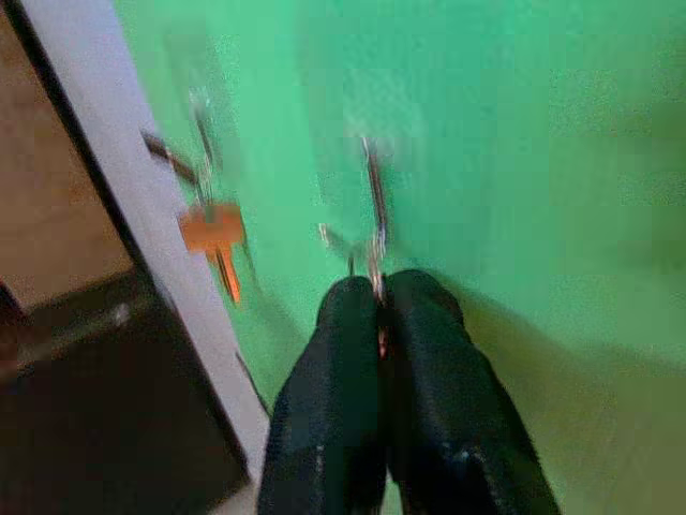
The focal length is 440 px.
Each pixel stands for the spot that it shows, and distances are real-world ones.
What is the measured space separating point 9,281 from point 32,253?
0.182 feet

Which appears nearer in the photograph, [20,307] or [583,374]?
[583,374]

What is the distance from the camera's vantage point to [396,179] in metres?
0.096

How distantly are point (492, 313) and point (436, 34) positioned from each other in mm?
54

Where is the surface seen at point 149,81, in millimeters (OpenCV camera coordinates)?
(-98, -88, 218)

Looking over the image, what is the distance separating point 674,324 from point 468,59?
0.165ft

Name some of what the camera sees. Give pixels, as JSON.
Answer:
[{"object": "key ring", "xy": [374, 231]}]

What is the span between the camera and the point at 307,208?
13.7 centimetres

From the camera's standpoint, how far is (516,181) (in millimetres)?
72

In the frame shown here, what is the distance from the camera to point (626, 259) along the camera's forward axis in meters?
0.062

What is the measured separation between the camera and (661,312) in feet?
0.202

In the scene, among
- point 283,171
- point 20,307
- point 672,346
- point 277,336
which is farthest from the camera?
point 20,307

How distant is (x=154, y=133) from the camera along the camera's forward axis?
0.269 m

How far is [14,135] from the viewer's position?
0.566 meters

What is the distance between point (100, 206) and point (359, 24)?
67.9 centimetres

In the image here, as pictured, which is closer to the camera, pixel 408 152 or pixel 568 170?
pixel 568 170

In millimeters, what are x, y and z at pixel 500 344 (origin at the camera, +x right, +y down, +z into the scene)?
(34, 19, 91)

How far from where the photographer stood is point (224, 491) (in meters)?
0.889
